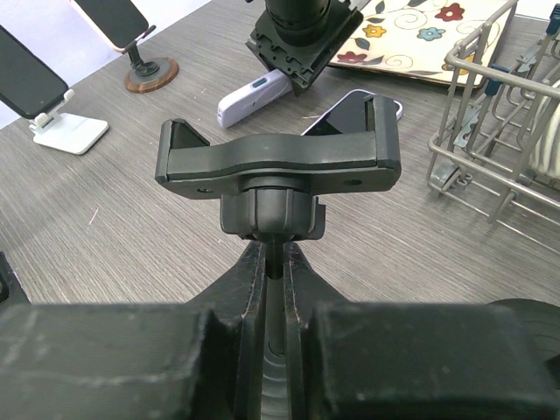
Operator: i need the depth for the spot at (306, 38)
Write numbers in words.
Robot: Three hundred thirty-two millimetres.
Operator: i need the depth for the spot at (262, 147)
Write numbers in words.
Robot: One hundred one millimetres.
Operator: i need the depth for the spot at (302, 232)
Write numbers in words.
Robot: One hundred eight millimetres.
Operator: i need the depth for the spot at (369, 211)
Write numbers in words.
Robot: Three hundred thirty-nine millimetres.
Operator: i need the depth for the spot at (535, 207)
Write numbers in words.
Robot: Three hundred six millimetres.
